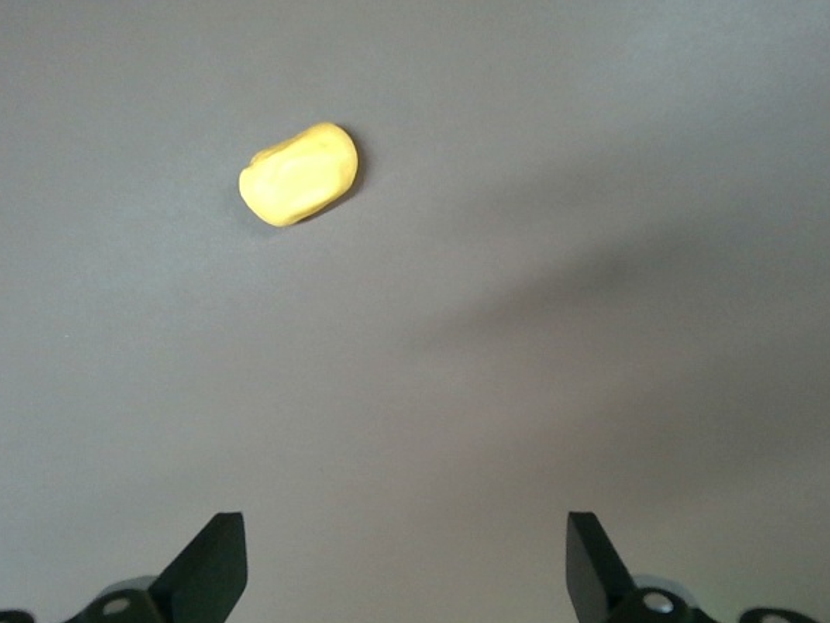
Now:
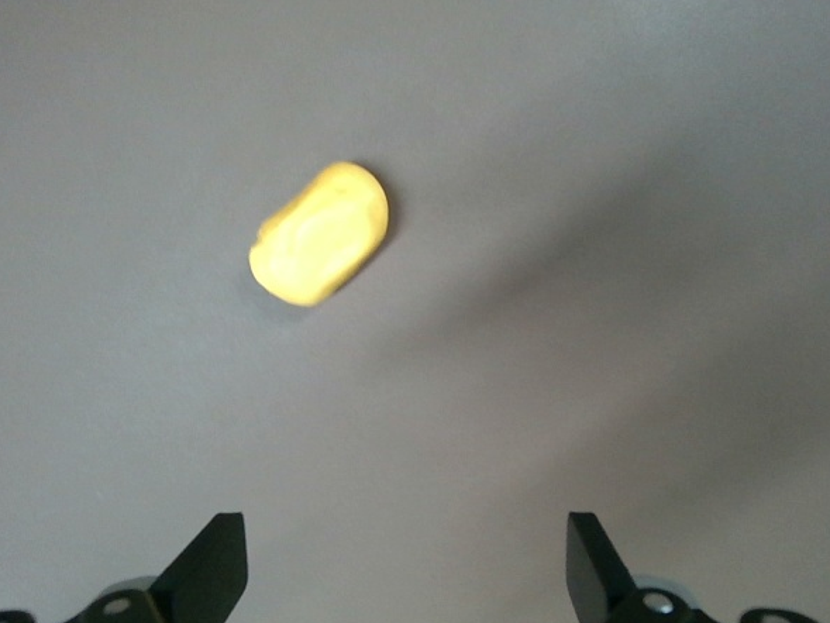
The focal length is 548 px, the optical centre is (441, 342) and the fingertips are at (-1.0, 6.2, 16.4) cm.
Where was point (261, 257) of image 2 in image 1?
[249, 178]
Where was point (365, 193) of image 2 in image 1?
[342, 152]
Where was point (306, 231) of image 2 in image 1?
[289, 169]
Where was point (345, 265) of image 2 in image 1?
[312, 203]
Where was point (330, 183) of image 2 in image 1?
[317, 137]
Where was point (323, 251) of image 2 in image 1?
[298, 188]
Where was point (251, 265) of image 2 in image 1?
[239, 183]
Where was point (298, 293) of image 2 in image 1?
[270, 214]
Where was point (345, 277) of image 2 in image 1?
[310, 212]
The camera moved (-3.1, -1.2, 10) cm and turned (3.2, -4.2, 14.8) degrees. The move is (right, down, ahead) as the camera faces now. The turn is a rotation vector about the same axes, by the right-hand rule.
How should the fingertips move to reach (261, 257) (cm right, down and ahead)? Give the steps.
Same point in image 1: (249, 178)
Lens distortion: small
With the camera's turn undone = (249, 178) rotated by (-3.2, 4.2, -14.8) degrees = (265, 261)
Shift in x = 265 - 261 = 4 px, too small to triangulate
Estimated depth ≈ 32.8 cm
Right of the camera = (x - centre x) × depth / focal length = (261 - 441) × 32.8 / 548 = -10.8 cm
Down from the camera = (y - centre y) × depth / focal length = (257 - 342) × 32.8 / 548 = -5.1 cm
From the fingertips = (right, down, depth) - fingertips = (-10.8, -5.1, 32.8) - (-1.0, 6.2, 16.4) = (-9.8, -11.3, 16.4) cm
Between the fingers? no
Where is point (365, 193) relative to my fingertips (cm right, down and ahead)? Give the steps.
Same point in image 1: (342, 152)
Lens distortion: small, but the shift is too small to rely on once the turn is undone
Estimated depth ≈ 32.2 cm
Right of the camera = (x - centre x) × depth / focal length = (365 - 441) × 32.2 / 548 = -4.5 cm
Down from the camera = (y - centre y) × depth / focal length = (193 - 342) × 32.2 / 548 = -8.8 cm
From the fingertips = (right, down, depth) - fingertips = (-4.5, -8.8, 32.2) - (-1.0, 6.2, 16.4) = (-3.5, -15.0, 15.8) cm
Between the fingers? no
